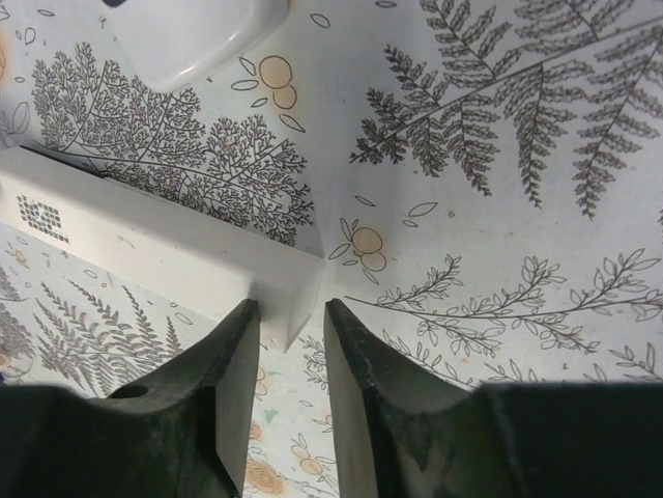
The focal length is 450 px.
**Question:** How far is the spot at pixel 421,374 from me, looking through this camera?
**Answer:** 0.086 meters

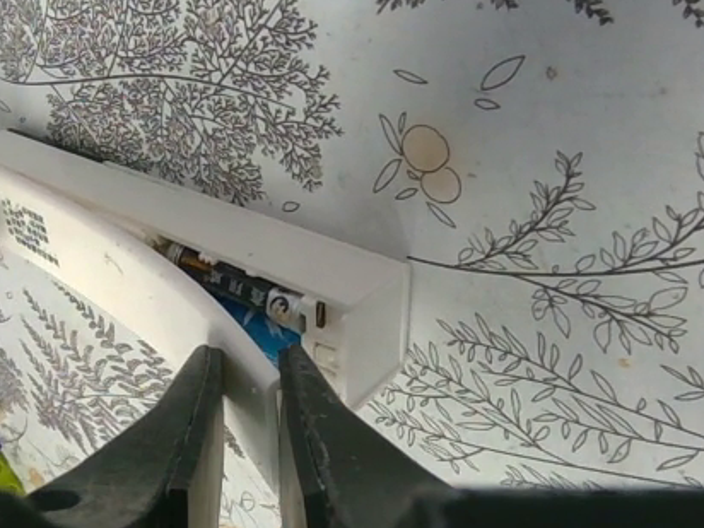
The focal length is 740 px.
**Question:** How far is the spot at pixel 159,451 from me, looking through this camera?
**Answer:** 0.088 meters

